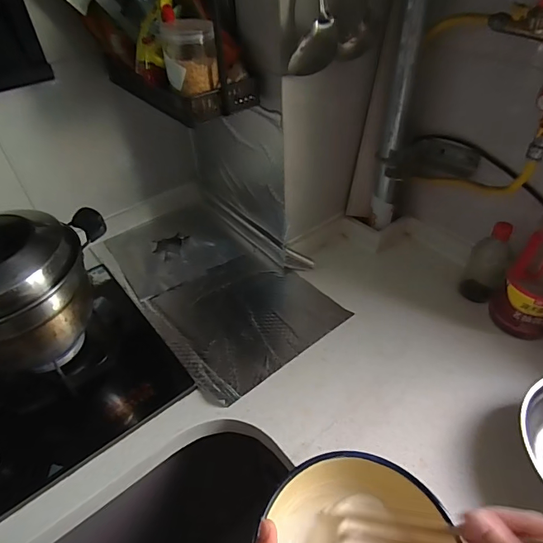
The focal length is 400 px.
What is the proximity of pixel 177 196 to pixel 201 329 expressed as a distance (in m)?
0.50

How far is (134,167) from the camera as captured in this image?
112.8cm

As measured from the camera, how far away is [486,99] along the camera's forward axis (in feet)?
2.47

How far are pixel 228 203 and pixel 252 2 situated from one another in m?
0.52

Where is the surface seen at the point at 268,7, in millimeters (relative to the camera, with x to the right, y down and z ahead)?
(-5, -427, 654)

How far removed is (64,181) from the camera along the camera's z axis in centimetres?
100.5

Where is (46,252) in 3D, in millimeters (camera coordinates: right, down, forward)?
(-345, -29, 619)

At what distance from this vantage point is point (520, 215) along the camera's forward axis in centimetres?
87.4

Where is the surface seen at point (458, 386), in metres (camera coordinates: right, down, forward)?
(0.335, 0.205, 0.722)

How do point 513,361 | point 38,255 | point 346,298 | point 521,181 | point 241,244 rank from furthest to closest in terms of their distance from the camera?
point 241,244, point 346,298, point 513,361, point 521,181, point 38,255

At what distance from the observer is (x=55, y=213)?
3.325 feet

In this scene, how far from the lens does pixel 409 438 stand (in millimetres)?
663

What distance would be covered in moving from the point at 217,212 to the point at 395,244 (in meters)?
0.48

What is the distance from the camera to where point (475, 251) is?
81.7cm

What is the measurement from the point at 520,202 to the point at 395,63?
0.40m

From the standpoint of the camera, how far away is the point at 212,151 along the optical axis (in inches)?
44.03

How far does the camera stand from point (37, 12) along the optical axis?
2.476 ft

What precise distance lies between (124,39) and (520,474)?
97.9 cm

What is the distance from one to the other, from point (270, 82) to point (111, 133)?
1.681ft

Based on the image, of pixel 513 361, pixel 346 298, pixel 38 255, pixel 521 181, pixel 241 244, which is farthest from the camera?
pixel 241 244

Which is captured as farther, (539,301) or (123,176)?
(123,176)

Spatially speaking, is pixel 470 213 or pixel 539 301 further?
pixel 470 213
